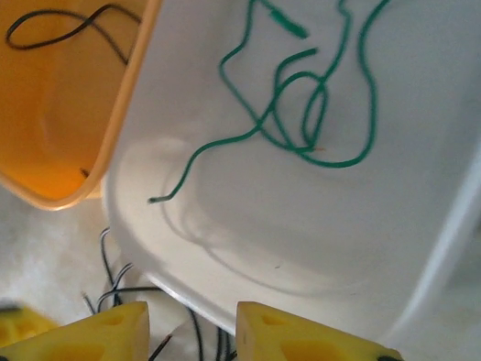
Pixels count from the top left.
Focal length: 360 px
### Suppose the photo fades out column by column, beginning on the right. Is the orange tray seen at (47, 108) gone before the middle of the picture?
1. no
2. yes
1

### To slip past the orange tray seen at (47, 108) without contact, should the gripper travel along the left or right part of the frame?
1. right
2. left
1

